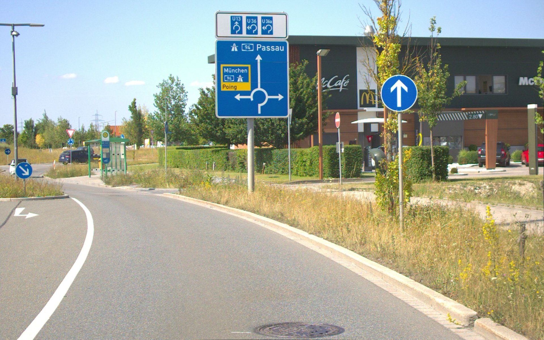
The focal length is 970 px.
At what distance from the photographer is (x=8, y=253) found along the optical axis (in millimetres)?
15192

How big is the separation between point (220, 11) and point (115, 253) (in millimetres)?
18330

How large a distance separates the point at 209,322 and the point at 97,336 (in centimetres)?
114

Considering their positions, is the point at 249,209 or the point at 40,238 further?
the point at 249,209

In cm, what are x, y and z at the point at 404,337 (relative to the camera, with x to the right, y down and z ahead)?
(112, 142, 812)

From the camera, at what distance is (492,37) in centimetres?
7358

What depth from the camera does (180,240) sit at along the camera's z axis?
17.3 meters

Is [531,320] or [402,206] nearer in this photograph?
[531,320]

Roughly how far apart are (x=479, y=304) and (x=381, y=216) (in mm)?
7640

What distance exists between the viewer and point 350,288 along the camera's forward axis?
10939 mm

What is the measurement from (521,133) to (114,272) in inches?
2663

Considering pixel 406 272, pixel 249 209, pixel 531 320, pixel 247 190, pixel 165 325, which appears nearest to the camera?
pixel 531 320

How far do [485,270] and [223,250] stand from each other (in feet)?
19.1

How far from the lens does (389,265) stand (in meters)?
12.4

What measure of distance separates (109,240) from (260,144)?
36.8 metres

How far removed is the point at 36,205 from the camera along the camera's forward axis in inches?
1139

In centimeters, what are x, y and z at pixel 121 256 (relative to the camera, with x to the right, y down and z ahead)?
(-225, 135, 1468)

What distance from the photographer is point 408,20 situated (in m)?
16.7

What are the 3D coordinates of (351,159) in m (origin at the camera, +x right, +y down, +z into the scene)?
(3.82, -0.32, 45.64)

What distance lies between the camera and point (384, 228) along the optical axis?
567 inches

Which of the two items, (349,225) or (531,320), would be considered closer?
(531,320)

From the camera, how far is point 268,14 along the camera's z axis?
107 feet

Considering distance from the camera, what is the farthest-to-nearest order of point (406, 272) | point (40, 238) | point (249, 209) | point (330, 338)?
point (249, 209), point (40, 238), point (406, 272), point (330, 338)
